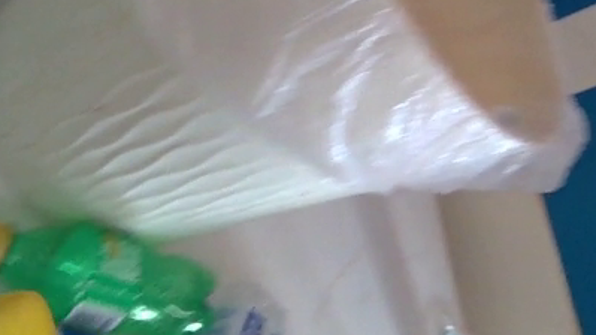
If the robot shifts sideways to the camera's left, does it go away from or toward the green bottle at (105, 283)?
(A) away from (B) toward
B
When adding a border on one side to centre the green bottle at (105, 283), which side gets the border, left or right?
(A) left (B) right
A
